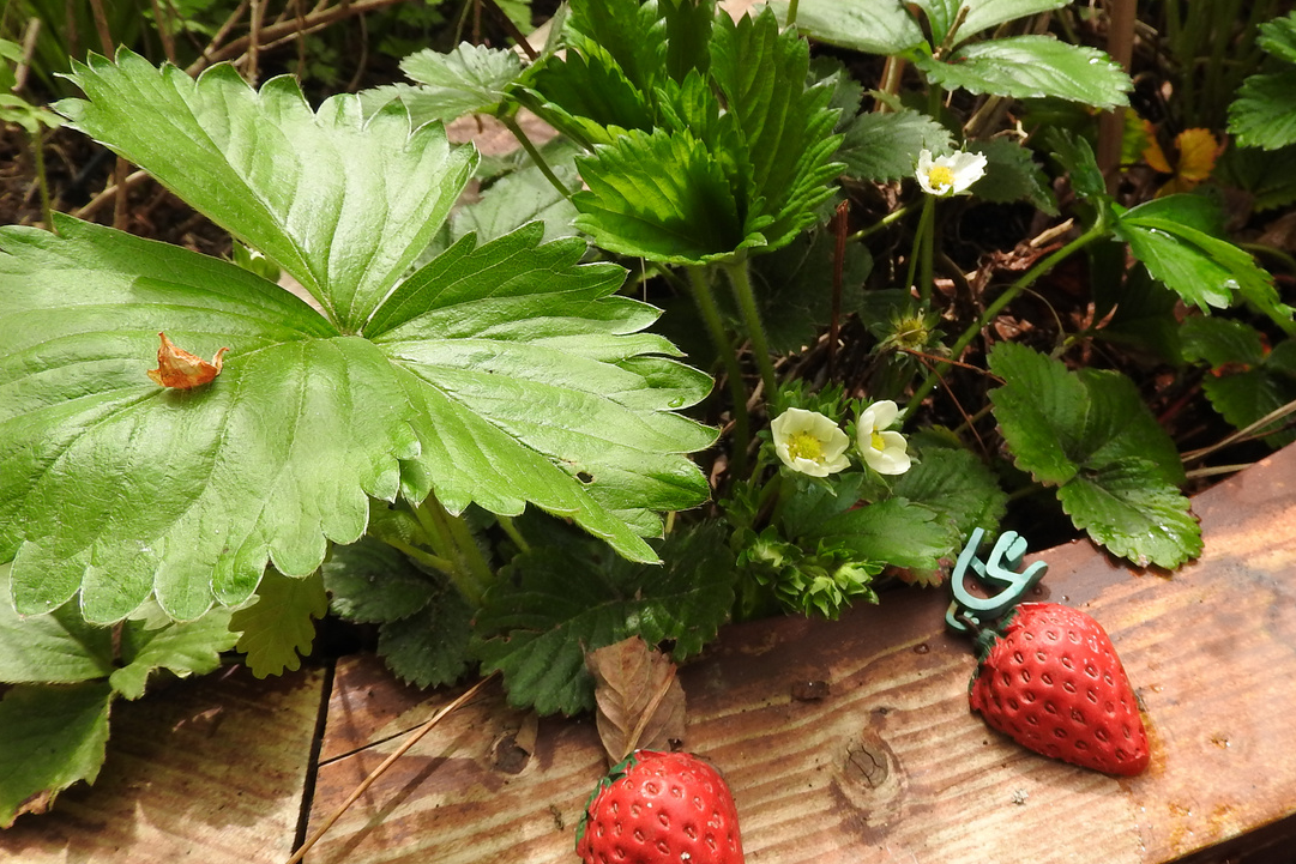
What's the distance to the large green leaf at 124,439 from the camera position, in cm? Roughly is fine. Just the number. 28
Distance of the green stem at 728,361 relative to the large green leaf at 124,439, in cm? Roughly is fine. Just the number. 16
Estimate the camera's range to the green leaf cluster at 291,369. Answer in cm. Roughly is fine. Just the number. 29
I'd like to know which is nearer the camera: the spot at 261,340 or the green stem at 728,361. spot at 261,340
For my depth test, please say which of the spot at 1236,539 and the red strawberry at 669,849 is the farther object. spot at 1236,539
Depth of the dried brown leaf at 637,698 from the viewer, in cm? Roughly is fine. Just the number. 34
